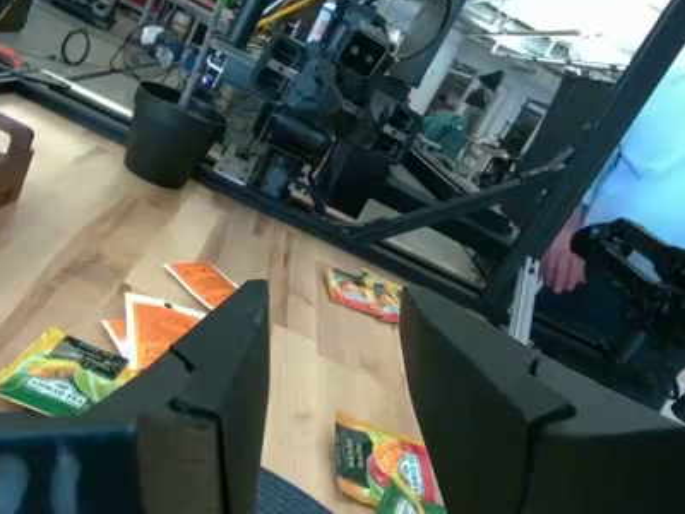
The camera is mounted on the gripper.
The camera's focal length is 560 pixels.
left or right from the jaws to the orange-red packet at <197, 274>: left
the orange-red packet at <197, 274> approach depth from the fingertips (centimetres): 36.2
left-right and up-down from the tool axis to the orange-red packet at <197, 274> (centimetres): left: 9.8, down: 17.4
